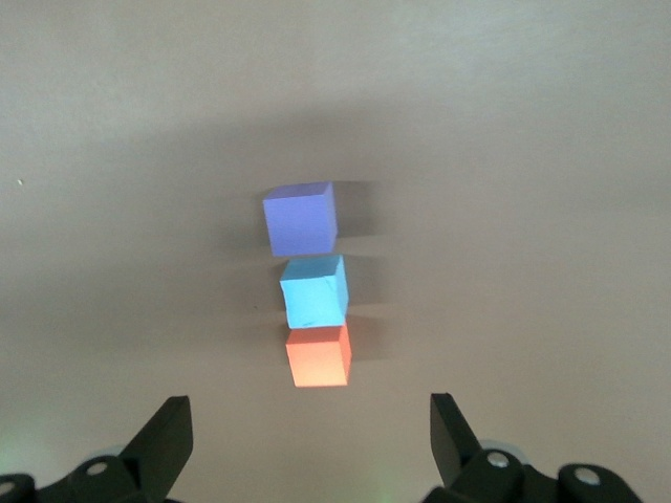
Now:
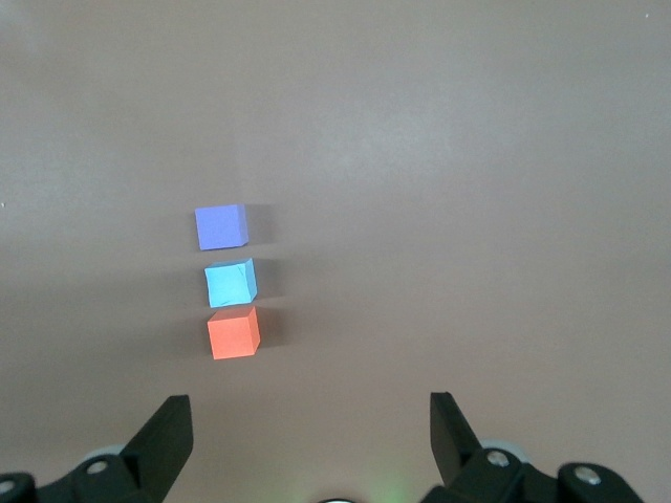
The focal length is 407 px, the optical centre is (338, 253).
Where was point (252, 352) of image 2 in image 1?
[343, 381]
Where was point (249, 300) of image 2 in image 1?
[339, 320]
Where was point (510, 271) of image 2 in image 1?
out of view
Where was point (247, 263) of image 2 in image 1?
[338, 271]
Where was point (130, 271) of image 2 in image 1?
[184, 266]
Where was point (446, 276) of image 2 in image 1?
[624, 286]
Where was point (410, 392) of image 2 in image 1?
[543, 422]
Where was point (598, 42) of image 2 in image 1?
out of view
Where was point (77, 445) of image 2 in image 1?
hidden
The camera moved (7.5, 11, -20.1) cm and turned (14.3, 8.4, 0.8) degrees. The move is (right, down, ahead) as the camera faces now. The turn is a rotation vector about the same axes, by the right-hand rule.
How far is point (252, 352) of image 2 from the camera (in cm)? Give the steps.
In image 1: (343, 381)
Lens distortion: small
With the camera's turn undone = (343, 381) rotated by (-14.3, -8.4, -0.8) degrees = (282, 507)
Disparity in y = 507 − 352 = 155 px
Pixels from centre = 507 − 253 = 254 px
Depth = (focal length × move down − pixels from centre × move ahead) ÷ disparity = (407 × 11 − 254 × (-20.1)) ÷ 155 = (4477 − (-5105.4)) ÷ 155 = 9582.4 ÷ 155 = 61.8 cm
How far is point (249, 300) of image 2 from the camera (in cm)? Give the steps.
In image 1: (339, 320)
Lens distortion: small
With the camera's turn undone = (339, 320) rotated by (-14.3, -8.4, -0.8) degrees = (278, 433)
Disparity in y = 433 − 300 = 133 px
Pixels from centre = 433 − 253 = 180 px
Depth = (focal length × move down − pixels from centre × move ahead) ÷ disparity = (407 × 11 − 180 × (-20.1)) ÷ 133 = (4477 − (-3618)) ÷ 133 = 8095 ÷ 133 = 60.9 cm
